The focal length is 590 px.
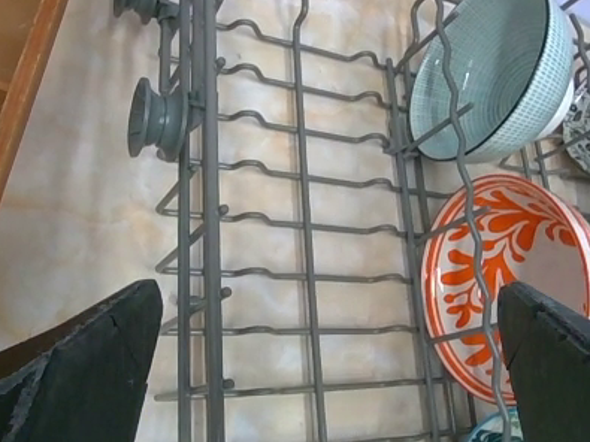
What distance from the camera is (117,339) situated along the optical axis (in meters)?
0.124

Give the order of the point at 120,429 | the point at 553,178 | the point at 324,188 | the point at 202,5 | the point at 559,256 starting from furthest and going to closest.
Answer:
1. the point at 553,178
2. the point at 324,188
3. the point at 559,256
4. the point at 202,5
5. the point at 120,429

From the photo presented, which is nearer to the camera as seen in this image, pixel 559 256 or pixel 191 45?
pixel 191 45

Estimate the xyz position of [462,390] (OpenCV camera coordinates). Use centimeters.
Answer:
(9.8, 9.9, 33.7)

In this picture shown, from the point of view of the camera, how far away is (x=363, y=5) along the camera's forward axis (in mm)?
401

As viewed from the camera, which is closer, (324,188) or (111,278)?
(111,278)

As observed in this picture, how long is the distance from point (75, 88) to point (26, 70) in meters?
0.057

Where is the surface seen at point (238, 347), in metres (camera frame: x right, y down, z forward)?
(-0.028, 0.062, 0.288)

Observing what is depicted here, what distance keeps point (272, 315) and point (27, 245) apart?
4.70 inches

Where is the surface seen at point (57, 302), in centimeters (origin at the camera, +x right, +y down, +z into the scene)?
(-10.3, 3.5, 25.8)

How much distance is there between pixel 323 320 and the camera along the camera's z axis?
12.36 inches

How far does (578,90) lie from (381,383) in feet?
0.971

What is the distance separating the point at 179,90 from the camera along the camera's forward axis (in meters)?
0.221

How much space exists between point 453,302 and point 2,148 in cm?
24.3

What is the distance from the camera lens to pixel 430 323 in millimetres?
328

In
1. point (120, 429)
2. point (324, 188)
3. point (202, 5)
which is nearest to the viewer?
point (120, 429)

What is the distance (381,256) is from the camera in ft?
1.126

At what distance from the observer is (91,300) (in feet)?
0.868

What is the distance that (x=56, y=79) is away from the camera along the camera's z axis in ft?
0.944

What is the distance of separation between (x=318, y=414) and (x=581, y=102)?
0.328 m

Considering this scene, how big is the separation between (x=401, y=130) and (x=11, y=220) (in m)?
0.234

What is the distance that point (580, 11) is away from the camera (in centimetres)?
54.6
